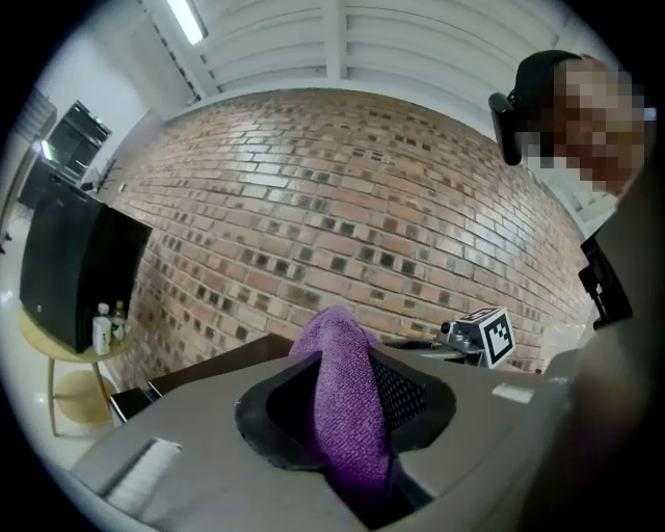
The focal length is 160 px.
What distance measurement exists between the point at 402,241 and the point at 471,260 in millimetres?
281

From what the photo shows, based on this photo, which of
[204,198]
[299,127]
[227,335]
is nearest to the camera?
[227,335]

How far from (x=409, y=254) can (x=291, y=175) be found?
1.729 ft

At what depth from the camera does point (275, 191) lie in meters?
0.535

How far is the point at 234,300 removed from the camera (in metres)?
0.456

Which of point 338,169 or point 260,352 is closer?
point 260,352

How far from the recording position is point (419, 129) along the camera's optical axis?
0.611 m

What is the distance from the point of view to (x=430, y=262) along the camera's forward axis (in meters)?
0.471

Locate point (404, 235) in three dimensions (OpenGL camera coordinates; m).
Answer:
(0.222, 0.104, -0.489)

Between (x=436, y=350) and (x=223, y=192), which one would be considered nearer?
(x=436, y=350)

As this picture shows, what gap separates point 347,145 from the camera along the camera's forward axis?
0.578 meters

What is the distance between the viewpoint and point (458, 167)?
555mm

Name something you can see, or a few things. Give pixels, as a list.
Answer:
- cloth (348, 406)

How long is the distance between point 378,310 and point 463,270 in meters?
0.342

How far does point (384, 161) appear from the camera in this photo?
1.825 feet

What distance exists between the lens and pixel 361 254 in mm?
479

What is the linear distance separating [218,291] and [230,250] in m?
0.148

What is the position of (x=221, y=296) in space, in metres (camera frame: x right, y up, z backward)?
(-0.395, -0.102, -0.459)
